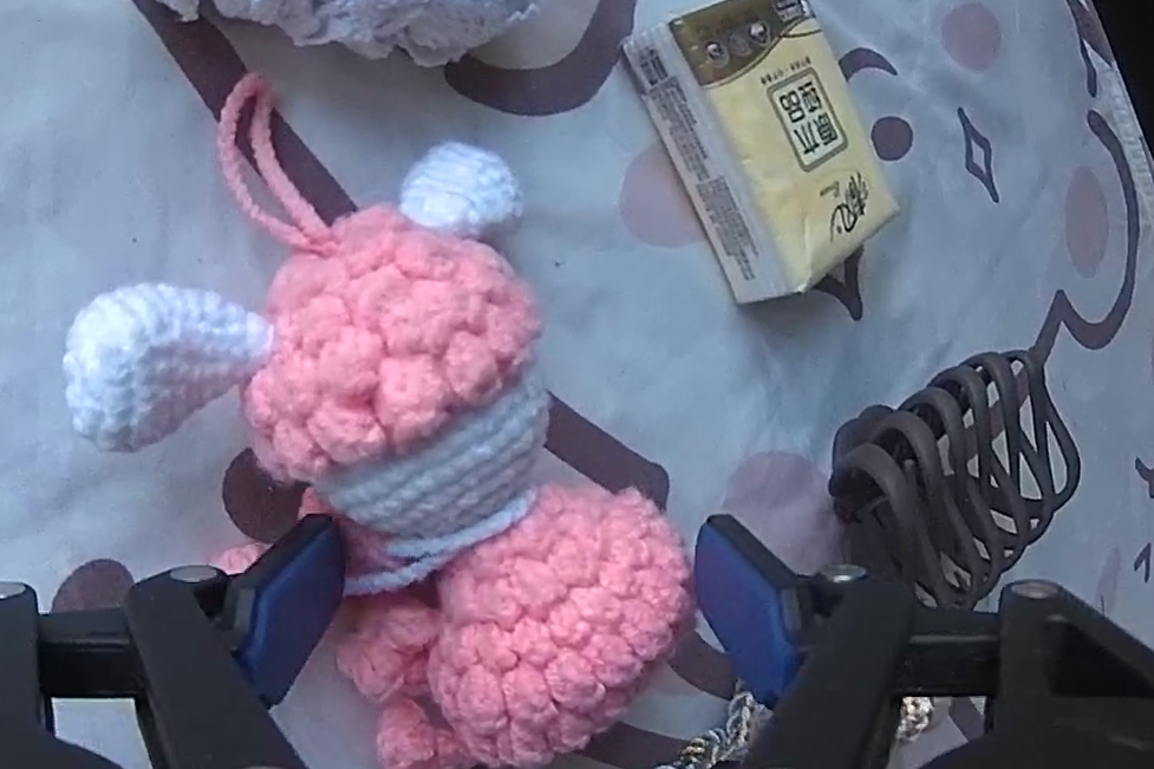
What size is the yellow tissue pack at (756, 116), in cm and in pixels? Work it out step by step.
Actual size ≈ 7.2 cm
Opposite edges: (705, 6), (828, 272)
Size in pixels = √((828 − 705)² + (272 − 6)²) = 293 px
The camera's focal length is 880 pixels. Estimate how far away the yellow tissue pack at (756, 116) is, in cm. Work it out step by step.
Depth = focal length × actual size ÷ size in pixels = 880 × 7.2 ÷ 293 = 21.6 cm
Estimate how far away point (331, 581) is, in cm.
13.9
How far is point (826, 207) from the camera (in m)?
0.211
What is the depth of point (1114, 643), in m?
0.076
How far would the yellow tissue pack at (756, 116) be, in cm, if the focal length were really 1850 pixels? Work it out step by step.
Depth = focal length × actual size ÷ size in pixels = 1850 × 7.2 ÷ 293 = 45.5 cm
